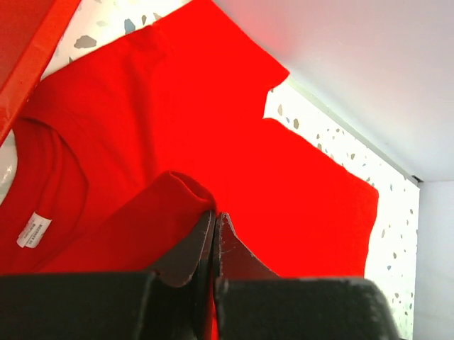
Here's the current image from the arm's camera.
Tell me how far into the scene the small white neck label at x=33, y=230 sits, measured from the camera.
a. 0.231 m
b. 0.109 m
a. 0.231 m
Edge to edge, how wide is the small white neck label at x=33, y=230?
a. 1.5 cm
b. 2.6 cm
a. 1.5 cm
